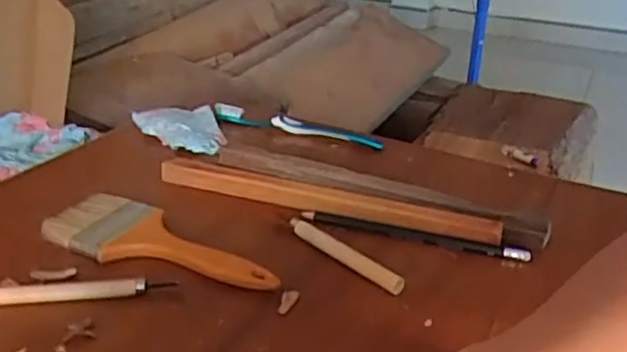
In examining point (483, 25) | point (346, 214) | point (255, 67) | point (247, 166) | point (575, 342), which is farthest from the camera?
point (483, 25)

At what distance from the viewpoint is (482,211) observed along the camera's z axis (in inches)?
19.59

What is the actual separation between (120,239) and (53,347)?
0.341 feet

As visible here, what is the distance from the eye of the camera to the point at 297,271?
45.8 cm

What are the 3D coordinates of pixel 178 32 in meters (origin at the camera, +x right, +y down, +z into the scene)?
(-0.316, -0.337, 1.501)

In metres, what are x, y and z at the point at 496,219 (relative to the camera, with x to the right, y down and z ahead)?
(0.140, 0.033, 0.490)

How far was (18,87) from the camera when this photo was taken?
2.791 feet

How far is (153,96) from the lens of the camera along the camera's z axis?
1.16 metres

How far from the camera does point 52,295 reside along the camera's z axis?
0.42 m

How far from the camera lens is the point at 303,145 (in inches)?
26.60

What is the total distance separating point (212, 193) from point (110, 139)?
0.17 m

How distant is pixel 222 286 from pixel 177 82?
792 millimetres

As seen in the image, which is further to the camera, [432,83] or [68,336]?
[432,83]

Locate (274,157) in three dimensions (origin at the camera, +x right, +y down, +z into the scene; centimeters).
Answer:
(-3.5, -1.6, 56.8)

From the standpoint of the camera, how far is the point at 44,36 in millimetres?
817

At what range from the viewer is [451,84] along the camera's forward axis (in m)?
1.64

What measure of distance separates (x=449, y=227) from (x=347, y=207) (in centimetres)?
8.2

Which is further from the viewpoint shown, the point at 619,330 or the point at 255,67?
the point at 255,67

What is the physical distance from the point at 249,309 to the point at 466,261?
0.544ft

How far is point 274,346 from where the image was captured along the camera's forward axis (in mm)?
390

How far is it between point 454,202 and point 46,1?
572 mm

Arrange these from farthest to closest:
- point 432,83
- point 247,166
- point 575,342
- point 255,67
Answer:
point 432,83
point 255,67
point 247,166
point 575,342
